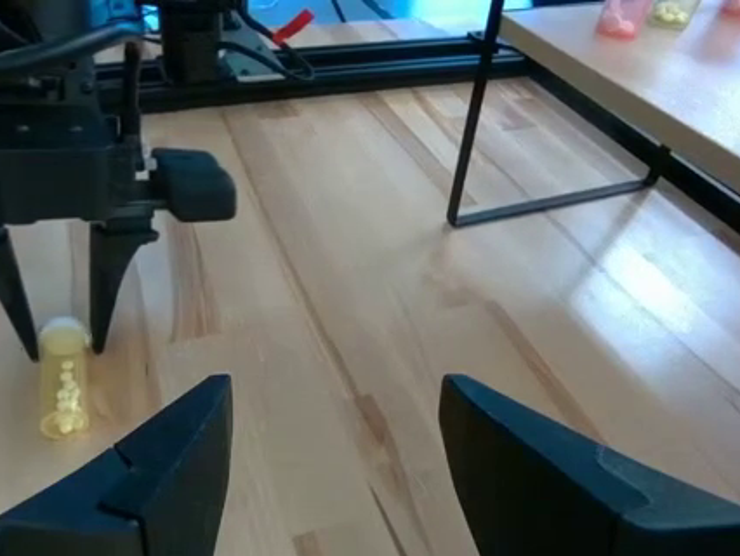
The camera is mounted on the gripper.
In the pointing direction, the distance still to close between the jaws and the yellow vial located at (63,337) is 18.3 cm.
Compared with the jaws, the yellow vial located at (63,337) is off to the left.
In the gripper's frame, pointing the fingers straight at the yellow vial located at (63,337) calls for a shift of 13.7 cm left and 6.7 cm down.
